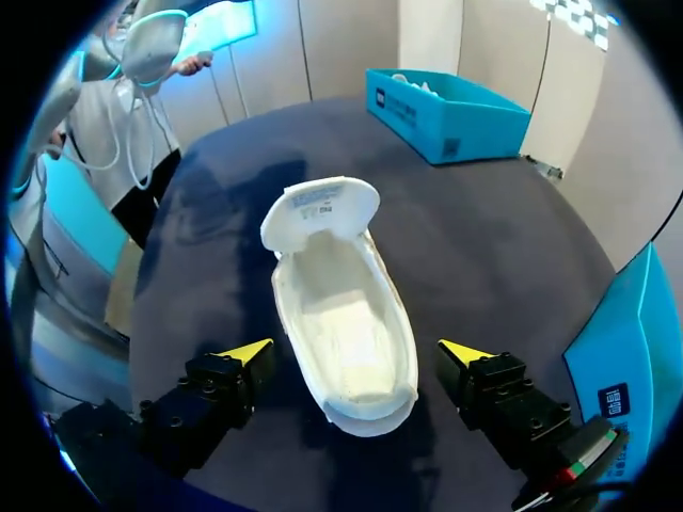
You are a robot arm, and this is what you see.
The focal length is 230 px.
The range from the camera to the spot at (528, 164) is 43 cm.
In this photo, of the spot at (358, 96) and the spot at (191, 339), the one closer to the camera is the spot at (191, 339).
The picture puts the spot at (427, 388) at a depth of 20 cm.
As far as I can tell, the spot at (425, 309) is 25 cm from the camera.
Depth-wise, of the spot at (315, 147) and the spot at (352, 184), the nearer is the spot at (352, 184).
